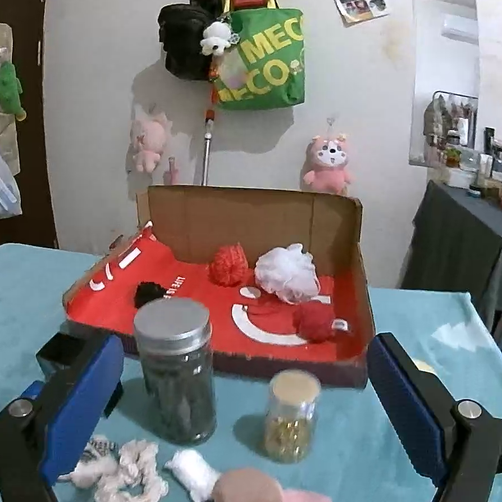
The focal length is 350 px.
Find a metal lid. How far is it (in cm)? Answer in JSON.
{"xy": [172, 322], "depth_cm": 24.1}
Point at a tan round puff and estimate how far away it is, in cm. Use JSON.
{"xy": [249, 497], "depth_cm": 20.8}
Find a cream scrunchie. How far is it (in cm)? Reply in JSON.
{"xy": [131, 477], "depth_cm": 21.7}
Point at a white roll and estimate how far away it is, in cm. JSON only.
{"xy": [195, 474], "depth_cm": 22.6}
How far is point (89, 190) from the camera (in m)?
1.632
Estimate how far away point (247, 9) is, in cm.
101.7
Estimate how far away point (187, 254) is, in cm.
61.1
